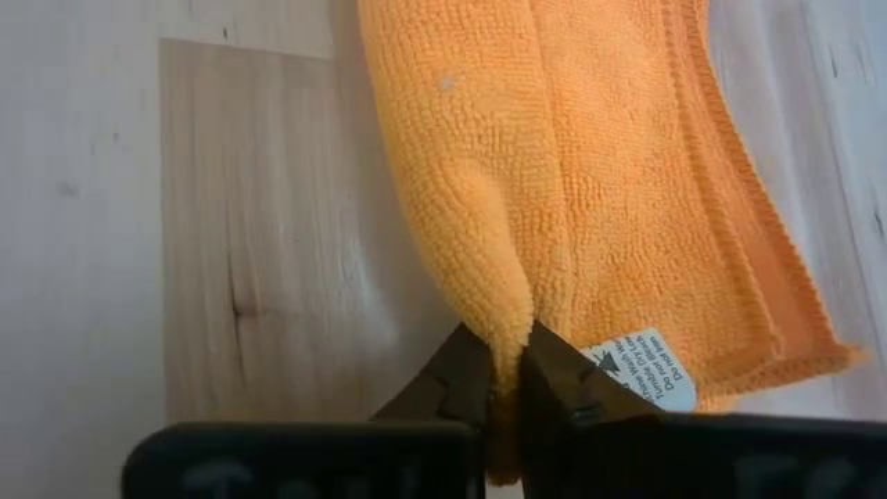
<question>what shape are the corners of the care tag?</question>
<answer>rounded</answer>
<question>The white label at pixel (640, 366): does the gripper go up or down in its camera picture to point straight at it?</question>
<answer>down</answer>
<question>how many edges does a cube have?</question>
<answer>A cube has 12 edges.</answer>
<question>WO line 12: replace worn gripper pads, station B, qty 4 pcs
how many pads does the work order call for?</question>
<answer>4 pcs</answer>
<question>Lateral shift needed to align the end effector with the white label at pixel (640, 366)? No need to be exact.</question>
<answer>4 cm right</answer>
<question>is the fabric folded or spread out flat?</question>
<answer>It's folded over in layers.</answer>
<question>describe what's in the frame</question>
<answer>A black gripper is pinching an orange cloth over a light wooden surface.</answer>
